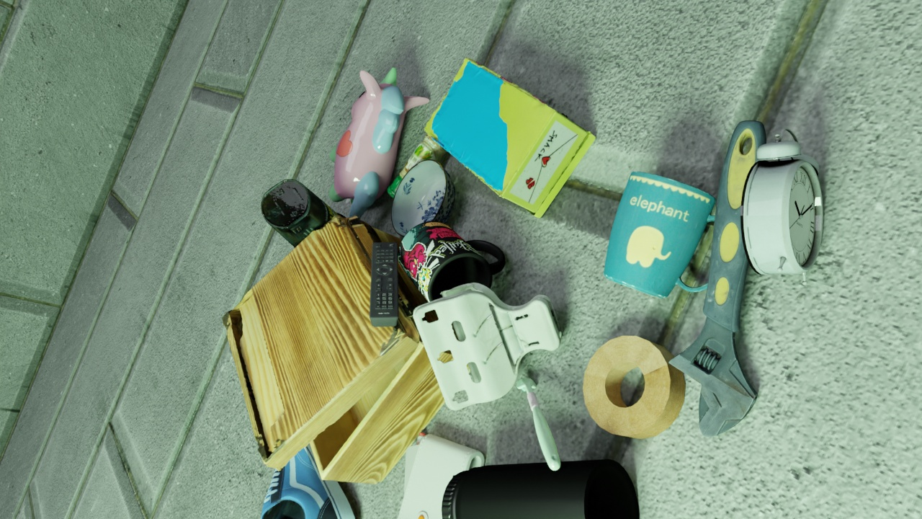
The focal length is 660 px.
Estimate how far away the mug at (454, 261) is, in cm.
80.3
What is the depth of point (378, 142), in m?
0.970
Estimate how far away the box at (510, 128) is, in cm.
83.7
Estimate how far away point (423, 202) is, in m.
0.903
